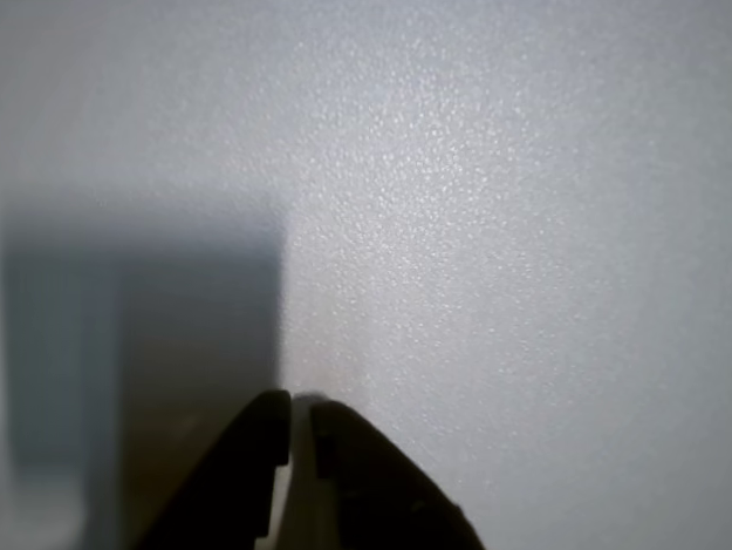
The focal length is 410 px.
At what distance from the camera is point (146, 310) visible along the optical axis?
76 millimetres

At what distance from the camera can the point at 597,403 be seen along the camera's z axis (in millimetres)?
88

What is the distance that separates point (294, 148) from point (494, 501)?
0.084 metres

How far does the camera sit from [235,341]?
0.258ft

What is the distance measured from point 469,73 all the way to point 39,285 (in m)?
0.091

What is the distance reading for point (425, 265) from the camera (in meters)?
0.082

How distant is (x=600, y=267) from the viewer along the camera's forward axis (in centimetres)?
8.6

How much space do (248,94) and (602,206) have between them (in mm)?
72

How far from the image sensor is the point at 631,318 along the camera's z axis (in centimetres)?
8.7

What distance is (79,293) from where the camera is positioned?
75mm

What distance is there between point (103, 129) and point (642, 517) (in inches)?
5.39

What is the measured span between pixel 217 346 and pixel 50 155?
0.152 ft

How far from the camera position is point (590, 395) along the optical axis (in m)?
0.088

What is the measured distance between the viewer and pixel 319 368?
0.266ft

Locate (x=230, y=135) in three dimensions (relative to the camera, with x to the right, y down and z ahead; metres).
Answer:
(-0.025, -0.026, 0.076)

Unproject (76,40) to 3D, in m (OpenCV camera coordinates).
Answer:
(-0.052, -0.042, 0.072)

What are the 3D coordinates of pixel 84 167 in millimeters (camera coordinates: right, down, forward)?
(-52, -20, 73)

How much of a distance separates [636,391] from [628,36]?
70 millimetres
